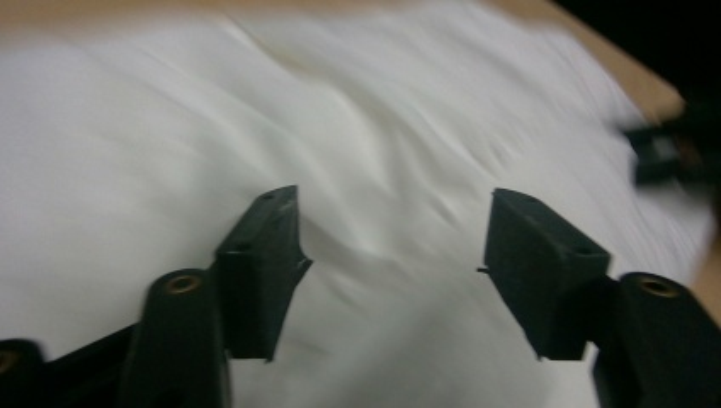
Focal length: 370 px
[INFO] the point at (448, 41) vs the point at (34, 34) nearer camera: point at (34, 34)
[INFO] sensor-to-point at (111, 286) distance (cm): 13.9
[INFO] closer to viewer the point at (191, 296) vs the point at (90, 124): point at (191, 296)
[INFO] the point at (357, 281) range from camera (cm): 17.4
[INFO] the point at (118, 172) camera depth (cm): 16.6
